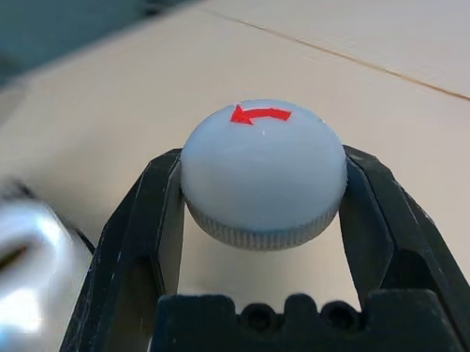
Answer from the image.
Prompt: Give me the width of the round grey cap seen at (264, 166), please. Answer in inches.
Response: 2 in

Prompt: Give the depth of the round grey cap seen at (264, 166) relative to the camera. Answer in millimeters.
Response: 109 mm

